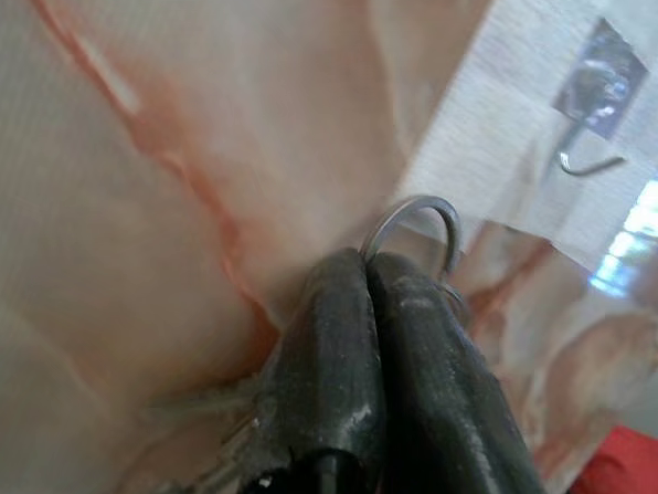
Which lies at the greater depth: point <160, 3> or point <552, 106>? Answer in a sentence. Point <552, 106> is deeper.
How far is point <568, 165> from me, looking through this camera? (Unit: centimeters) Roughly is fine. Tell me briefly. Around 14 centimetres.
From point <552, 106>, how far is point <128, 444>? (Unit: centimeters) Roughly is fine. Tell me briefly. Roughly 14 centimetres.
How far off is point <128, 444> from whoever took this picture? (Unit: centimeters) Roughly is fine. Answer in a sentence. The depth is 10 centimetres.
